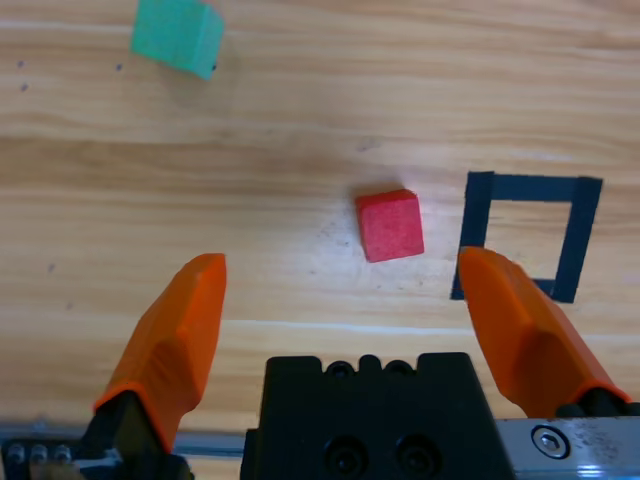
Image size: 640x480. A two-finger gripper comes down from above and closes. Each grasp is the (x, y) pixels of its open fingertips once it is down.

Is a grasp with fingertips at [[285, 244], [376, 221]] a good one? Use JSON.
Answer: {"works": false, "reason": "finger_hits_object"}

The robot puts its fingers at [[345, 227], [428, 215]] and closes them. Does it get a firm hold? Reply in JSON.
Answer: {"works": true}

